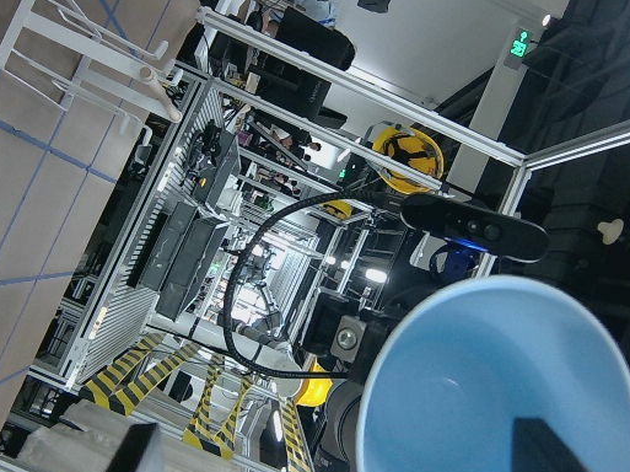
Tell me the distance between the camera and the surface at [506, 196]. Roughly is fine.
Around 1.5 metres.
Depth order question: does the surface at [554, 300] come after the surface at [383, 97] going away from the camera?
nope
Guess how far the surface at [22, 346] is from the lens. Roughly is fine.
Roughly 1.2 metres.
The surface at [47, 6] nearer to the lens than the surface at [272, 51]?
yep
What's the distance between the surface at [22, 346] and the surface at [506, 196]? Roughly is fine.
Approximately 1.2 metres.
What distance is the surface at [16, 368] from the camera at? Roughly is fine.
That's 1.2 metres.
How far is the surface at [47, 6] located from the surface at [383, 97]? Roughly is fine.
It comes to 0.9 metres.
